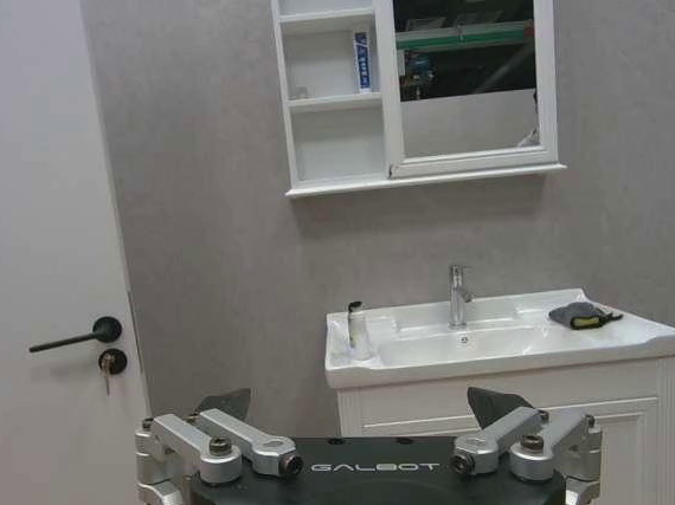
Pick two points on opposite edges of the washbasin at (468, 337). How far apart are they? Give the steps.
Actual span ≈ 78.3 cm
Edge pixels: (326, 351), (646, 320)
Span in the image = √((646 − 326)² + (351 − 320)²) = 321 px
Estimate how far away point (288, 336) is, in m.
1.466
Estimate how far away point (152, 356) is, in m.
1.464
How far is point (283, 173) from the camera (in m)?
1.385
